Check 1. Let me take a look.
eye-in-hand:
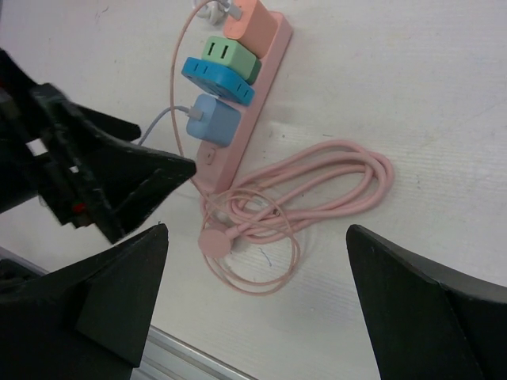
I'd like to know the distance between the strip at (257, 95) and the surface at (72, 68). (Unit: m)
It comes to 0.367 meters.
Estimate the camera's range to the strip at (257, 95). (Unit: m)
The depth is 0.327 meters.
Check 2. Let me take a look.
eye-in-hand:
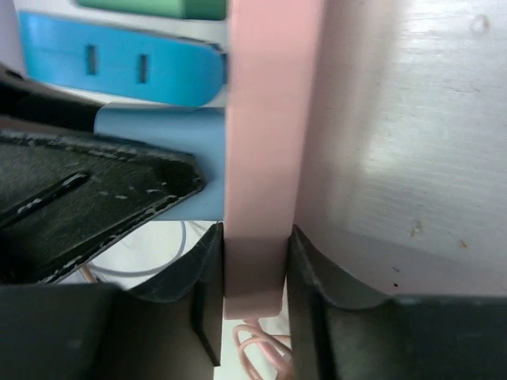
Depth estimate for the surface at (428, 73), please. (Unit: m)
The depth is 0.098 meters.
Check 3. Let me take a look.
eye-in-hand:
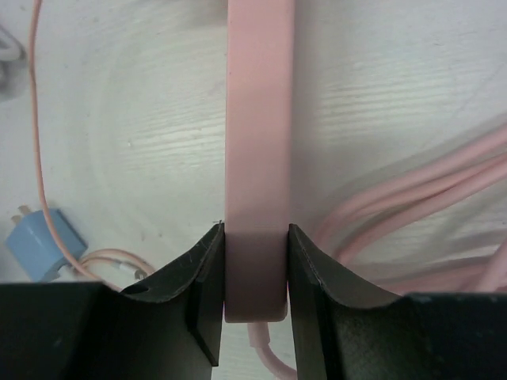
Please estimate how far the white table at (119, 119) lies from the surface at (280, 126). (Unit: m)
That's roughly 0.140 meters.
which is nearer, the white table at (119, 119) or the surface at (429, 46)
The surface at (429, 46) sits closer.
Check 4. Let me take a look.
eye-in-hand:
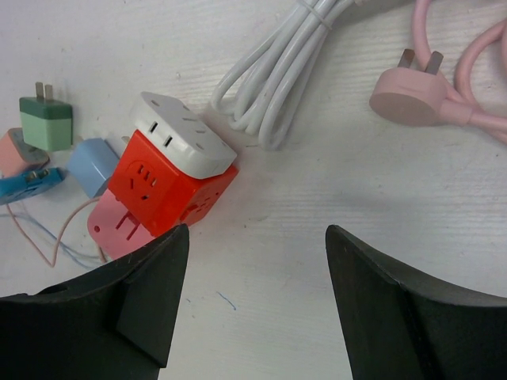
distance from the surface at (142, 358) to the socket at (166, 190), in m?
0.125 meters or so.
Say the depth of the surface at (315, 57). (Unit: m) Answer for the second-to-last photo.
It's about 0.168 meters away.
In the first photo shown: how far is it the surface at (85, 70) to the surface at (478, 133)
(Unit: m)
About 0.533 meters.
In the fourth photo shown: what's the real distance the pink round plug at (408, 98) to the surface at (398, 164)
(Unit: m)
Approximately 0.054 meters.
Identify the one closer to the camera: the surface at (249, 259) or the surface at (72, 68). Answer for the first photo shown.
The surface at (249, 259) is in front.
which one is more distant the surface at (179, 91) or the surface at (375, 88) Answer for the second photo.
I think the surface at (375, 88).
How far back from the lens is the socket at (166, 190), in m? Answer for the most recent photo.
Roughly 0.203 meters from the viewpoint.
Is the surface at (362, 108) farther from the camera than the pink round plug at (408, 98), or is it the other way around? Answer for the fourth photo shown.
That's the surface at (362, 108).
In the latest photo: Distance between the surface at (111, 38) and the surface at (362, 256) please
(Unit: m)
The distance is about 0.273 meters.
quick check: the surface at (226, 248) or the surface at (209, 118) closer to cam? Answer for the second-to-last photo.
The surface at (226, 248) sits closer.
